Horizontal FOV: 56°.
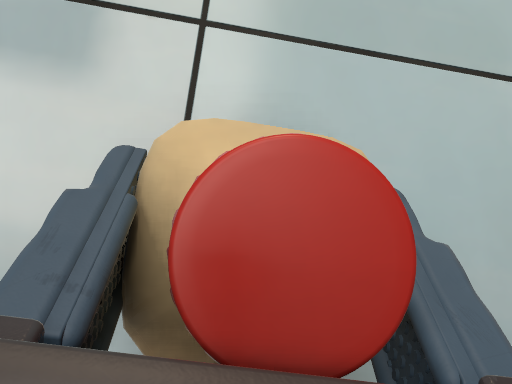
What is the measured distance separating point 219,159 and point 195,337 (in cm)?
2.7

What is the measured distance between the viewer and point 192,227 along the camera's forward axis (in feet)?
0.238

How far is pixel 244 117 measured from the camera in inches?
9.17

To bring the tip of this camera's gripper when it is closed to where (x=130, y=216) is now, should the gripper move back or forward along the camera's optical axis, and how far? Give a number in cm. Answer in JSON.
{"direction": "back", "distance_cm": 3.9}

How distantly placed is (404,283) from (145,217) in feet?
0.214

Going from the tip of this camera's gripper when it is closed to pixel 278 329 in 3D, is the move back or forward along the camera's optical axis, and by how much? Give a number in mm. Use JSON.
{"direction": "back", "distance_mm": 81}

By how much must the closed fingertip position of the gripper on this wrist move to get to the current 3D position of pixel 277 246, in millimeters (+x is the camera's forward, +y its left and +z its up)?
(-80, -4, -4)

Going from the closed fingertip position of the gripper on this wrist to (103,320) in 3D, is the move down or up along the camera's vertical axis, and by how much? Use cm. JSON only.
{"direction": "down", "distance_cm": 2.5}

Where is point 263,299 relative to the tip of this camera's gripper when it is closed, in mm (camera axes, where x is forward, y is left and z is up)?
(-81, -2, -12)

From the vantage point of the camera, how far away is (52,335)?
7.8 cm

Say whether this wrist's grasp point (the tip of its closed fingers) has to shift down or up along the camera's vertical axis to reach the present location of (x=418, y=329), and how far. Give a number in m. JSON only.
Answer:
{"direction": "down", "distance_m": 0.024}

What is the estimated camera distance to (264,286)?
0.073m

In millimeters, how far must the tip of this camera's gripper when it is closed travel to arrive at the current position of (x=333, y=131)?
98

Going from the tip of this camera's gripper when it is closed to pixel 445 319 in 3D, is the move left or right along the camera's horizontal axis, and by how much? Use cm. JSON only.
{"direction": "right", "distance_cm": 3.9}

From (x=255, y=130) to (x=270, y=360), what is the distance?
0.065 m

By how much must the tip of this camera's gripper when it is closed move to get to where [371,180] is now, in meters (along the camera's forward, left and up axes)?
(-0.077, -0.019, 0.006)

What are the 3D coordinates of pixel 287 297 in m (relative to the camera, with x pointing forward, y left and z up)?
(0.073, -0.005, -0.016)

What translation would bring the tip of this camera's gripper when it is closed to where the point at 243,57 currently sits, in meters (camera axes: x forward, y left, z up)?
(0.082, 0.005, 0.069)

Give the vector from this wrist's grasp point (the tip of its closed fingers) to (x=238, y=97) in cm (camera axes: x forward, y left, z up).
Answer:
(8.0, 0.8, 5.0)

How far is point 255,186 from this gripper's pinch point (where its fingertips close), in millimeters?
80
